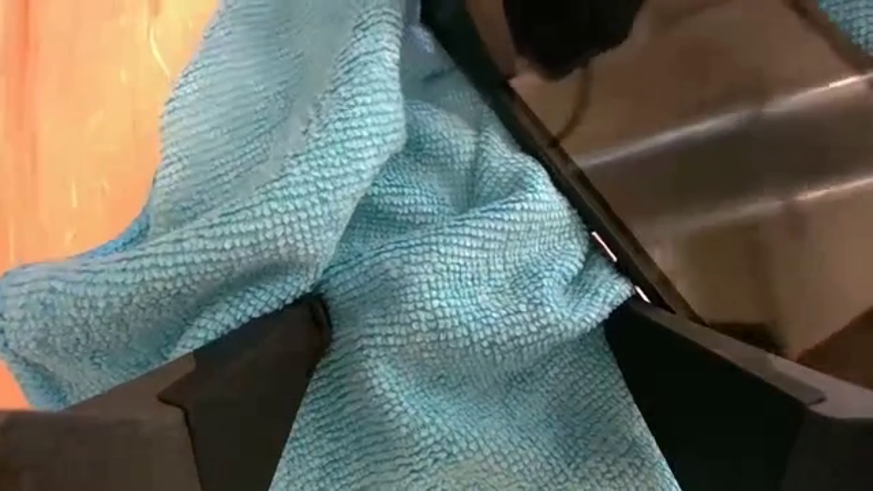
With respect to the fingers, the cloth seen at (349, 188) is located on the left.
